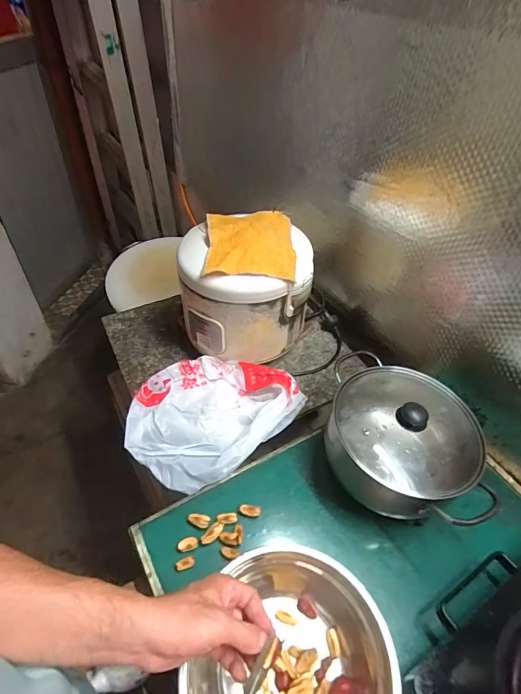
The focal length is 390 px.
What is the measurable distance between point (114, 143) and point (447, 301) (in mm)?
1472

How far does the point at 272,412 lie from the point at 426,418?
247 millimetres

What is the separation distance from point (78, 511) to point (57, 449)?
0.266m

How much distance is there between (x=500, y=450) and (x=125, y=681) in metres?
0.694

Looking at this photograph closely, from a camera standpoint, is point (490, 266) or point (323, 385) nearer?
point (490, 266)

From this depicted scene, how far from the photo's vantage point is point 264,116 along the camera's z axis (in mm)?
1188

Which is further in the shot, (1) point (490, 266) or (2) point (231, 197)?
(2) point (231, 197)

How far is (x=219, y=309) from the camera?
0.699m

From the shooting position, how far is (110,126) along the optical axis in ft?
4.875

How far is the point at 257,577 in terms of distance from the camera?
507mm

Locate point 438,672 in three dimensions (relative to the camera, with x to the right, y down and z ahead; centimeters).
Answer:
(19.8, 36.1, 43.8)

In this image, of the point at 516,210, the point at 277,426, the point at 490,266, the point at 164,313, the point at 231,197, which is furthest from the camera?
the point at 231,197

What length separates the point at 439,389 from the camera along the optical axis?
623mm

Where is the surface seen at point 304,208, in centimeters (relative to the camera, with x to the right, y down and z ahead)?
(10.8, -34.0, 94.5)

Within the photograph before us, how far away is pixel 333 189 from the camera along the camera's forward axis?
0.846 metres

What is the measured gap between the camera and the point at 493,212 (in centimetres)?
56.4

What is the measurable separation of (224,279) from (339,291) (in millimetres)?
404

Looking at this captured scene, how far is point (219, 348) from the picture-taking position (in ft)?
2.524

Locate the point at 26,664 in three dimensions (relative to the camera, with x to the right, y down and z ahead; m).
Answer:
(-0.200, 0.272, 0.335)

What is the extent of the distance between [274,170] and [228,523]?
1.147m

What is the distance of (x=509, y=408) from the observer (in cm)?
66.5

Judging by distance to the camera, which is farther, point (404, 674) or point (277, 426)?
point (277, 426)

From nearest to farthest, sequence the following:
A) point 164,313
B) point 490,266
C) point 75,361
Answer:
point 490,266, point 164,313, point 75,361
